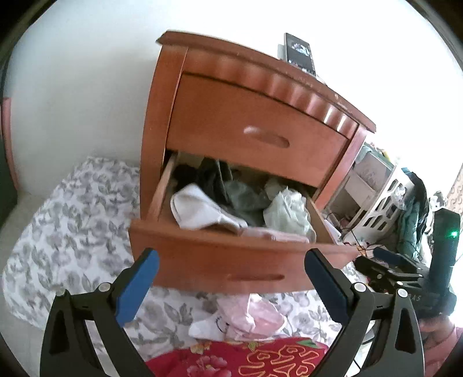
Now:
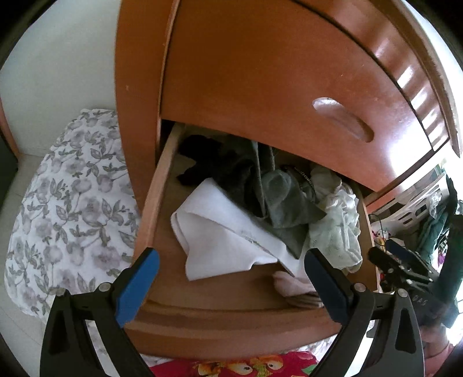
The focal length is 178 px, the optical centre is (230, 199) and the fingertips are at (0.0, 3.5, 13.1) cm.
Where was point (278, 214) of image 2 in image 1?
[237, 201]
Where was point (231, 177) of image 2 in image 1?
[204, 179]
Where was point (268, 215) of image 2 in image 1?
[230, 201]
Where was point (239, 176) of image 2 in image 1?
[208, 177]
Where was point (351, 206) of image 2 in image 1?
[296, 199]
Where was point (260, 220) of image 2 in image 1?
[226, 207]
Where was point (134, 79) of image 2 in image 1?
[154, 126]
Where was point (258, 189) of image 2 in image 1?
[221, 185]
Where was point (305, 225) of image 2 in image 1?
[259, 211]
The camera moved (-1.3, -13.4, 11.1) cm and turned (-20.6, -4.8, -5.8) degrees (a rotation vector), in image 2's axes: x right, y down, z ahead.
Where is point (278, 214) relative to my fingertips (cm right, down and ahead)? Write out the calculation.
Match in image 1: (237, 201)
Lens distortion: small
Without the rotation = (237, 201) rotated by (20.6, 4.8, 5.8) degrees = (256, 136)
Shift in y = 136 - 214 = -78 px
Pixels from centre = 136 - 199 = -63 px
Depth = (focal length * move down - pixels from centre * move ahead) / shift = (178 * (-13.4) - (-63) * 11.1) / (-78) = (-2385.2 - (-699.3)) / (-78) = -1685.9 / (-78) = 21.6 cm
Right of the camera: about 6.0 cm
Down from the camera: about 1.9 cm
From the fingertips = (right, down, depth) - fingertips = (6.0, 1.9, 21.6) - (0.0, 3.5, 13.1) = (6.0, -1.6, 8.5) cm
Between the fingers? no
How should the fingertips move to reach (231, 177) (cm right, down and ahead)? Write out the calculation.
Match in image 1: (204, 179)
Lens distortion: small
Without the rotation = (204, 179) rotated by (20.6, 4.8, 5.8) degrees = (223, 107)
Shift in y = 107 - 177 = -70 px
Pixels from centre = 107 - 199 = -92 px
Depth = (focal length * move down - pixels from centre * move ahead) / shift = (178 * (-13.4) - (-92) * 11.1) / (-70) = (-2385.2 - (-1021.2)) / (-70) = -1364 / (-70) = 19.5 cm
Right of the camera = (x - centre x) * depth / focal length = (231 - 230) * 19.5 / 178 = 0.1 cm
Down from the camera = (y - centre y) * depth / focal length = (177 - 199) * 19.5 / 178 = -2.4 cm
From the fingertips = (right, down, depth) - fingertips = (0.1, -2.4, 19.5) - (0.0, 3.5, 13.1) = (0.1, -5.9, 6.4) cm
Between the fingers? no
